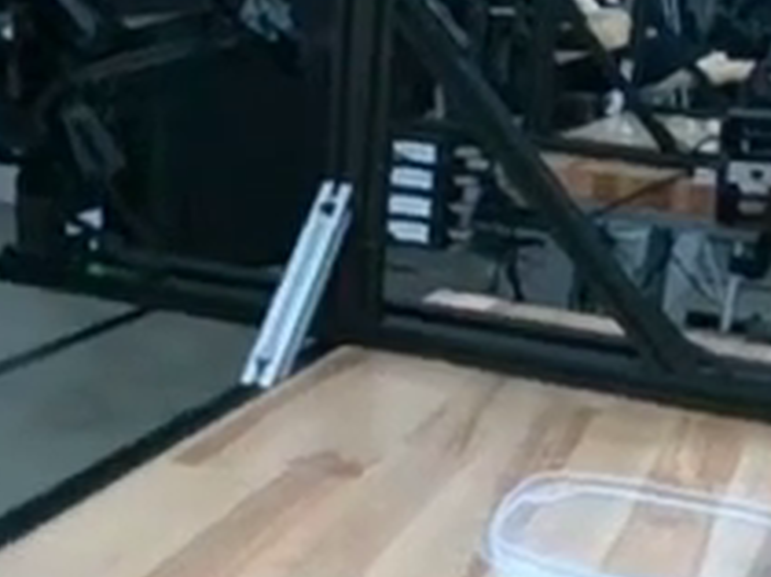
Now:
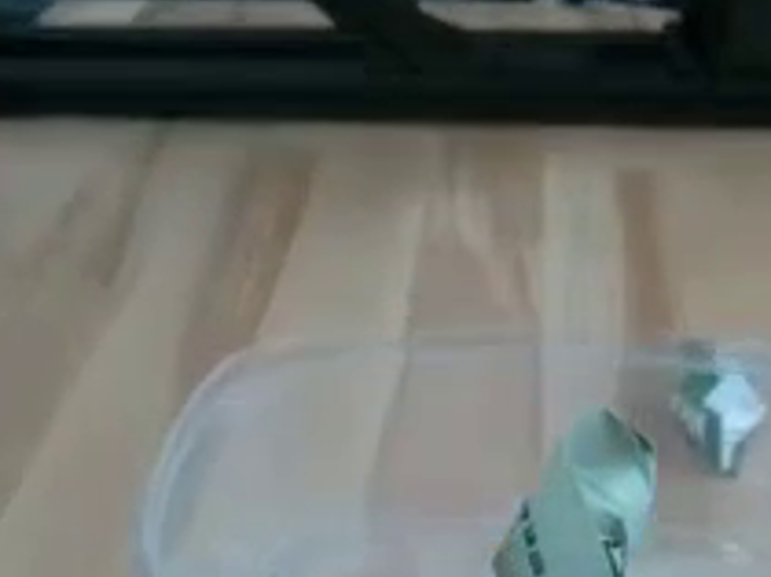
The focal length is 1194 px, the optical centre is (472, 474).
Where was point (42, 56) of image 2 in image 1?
[437, 322]
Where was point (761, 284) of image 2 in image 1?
out of view
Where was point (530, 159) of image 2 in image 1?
[735, 438]
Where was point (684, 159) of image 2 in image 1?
out of view
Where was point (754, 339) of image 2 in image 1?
out of view
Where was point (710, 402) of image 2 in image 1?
out of view
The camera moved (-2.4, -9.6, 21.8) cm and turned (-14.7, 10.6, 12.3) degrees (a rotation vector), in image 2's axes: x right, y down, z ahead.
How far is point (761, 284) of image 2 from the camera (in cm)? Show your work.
Match in image 1: out of view, so can't triangulate
Depth: about 38.5 cm
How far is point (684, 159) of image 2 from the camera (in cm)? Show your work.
Match in image 1: out of view, so can't triangulate
Depth: about 47.0 cm
